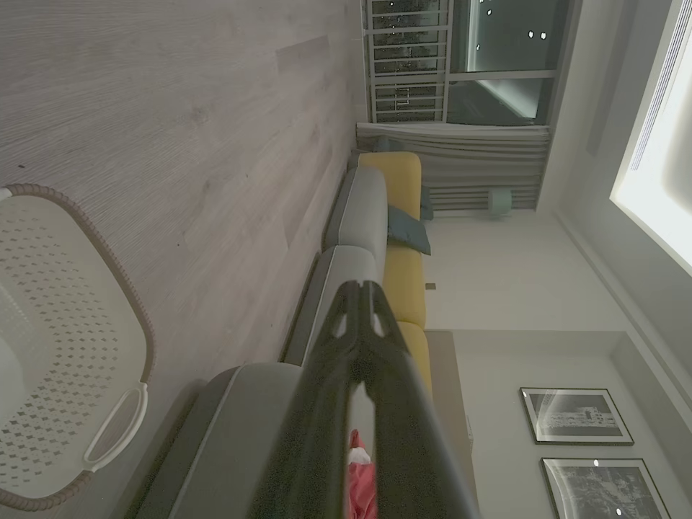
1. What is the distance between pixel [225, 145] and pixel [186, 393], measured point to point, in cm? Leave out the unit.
67.5
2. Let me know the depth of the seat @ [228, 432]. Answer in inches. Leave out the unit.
28.0
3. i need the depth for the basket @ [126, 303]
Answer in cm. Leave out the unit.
48.2
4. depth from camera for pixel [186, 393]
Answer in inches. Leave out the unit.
33.7
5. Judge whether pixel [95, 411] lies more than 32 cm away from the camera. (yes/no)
Yes.
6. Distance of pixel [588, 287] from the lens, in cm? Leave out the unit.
323.8
